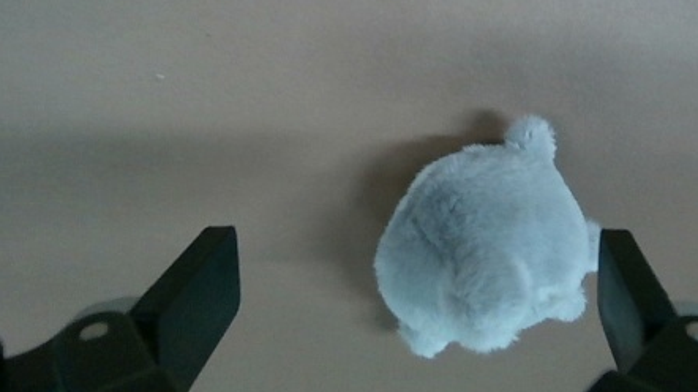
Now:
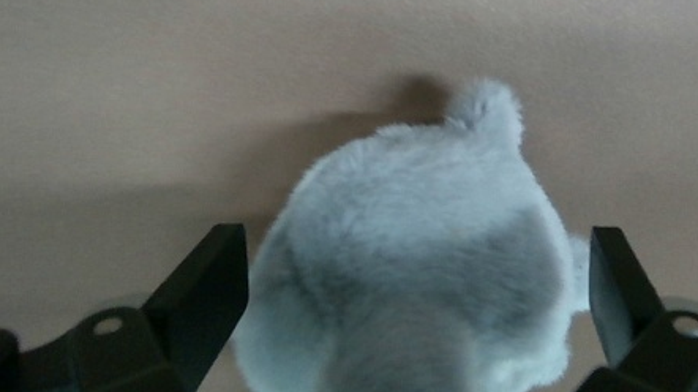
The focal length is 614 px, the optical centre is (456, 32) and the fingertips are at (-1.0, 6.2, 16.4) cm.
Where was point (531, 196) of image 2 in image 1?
[561, 191]
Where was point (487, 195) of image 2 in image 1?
[534, 190]
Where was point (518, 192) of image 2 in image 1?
[553, 187]
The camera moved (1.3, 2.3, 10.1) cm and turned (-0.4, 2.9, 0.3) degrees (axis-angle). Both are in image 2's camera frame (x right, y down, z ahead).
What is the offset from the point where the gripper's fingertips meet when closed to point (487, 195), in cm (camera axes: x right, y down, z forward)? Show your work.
In image 1: (534, 190)
Lens distortion: small, but there's too little parallax to triangulate reliably
Depth by eye ≈ 15.3 cm
Right of the camera = (x - centre x) * depth / focal length = (487 - 456) * 15.3 / 614 = 0.8 cm
Down from the camera = (y - centre y) * depth / focal length = (195 - 32) * 15.3 / 614 = 4.1 cm
From the fingertips = (right, down, depth) - fingertips = (0.8, 4.1, 15.3) - (-1.0, 6.2, 16.4) = (1.8, -2.1, -1.1) cm
Would the fingertips close on that exact spot? no
